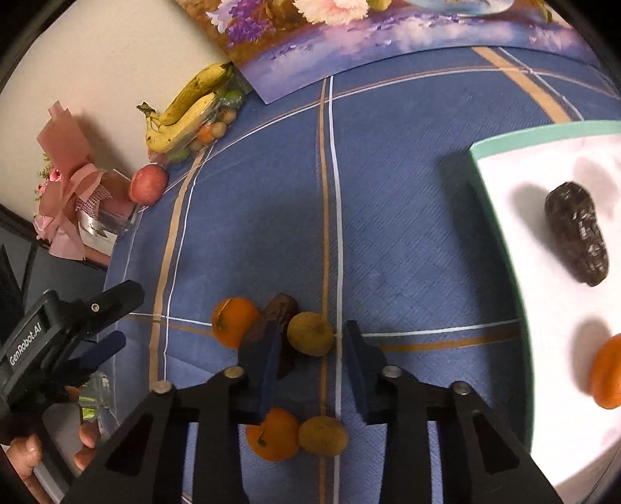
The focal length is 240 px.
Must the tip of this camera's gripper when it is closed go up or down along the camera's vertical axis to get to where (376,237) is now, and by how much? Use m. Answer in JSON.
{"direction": "up", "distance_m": 0.054}

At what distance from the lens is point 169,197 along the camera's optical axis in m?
0.338

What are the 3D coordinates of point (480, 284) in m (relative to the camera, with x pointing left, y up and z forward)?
(-0.090, -0.010, 0.102)

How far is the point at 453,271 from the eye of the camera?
11.2cm

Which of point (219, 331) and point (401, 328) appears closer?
point (401, 328)

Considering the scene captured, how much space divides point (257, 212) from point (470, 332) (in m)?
0.183

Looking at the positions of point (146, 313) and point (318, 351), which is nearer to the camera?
point (318, 351)

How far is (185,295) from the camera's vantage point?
224 millimetres

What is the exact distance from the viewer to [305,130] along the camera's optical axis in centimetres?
20.6

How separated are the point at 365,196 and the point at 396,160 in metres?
0.037

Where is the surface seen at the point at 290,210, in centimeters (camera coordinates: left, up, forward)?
(1.5, 4.4, 18.2)

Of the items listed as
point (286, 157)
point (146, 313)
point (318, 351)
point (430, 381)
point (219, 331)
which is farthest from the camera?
point (146, 313)

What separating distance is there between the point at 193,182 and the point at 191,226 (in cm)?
8.2

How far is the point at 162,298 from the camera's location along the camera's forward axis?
0.250 meters

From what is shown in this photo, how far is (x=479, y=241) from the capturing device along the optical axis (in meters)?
0.107

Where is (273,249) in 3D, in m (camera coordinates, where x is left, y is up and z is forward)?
(0.027, 0.012, 0.178)

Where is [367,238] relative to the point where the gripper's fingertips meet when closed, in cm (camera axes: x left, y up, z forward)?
(-3.4, 5.4, 1.4)

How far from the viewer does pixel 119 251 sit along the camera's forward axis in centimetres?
44.3

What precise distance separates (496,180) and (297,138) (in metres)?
0.177

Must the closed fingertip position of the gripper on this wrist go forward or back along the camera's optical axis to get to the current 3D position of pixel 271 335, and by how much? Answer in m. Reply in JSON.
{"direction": "back", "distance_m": 0.024}

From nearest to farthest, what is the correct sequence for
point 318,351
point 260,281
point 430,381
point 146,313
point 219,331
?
point 430,381, point 318,351, point 219,331, point 260,281, point 146,313

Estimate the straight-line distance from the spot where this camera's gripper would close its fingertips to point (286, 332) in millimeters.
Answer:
15

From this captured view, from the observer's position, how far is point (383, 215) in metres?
0.142

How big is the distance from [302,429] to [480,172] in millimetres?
161

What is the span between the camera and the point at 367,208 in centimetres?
14.9

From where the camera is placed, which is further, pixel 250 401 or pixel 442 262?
pixel 442 262
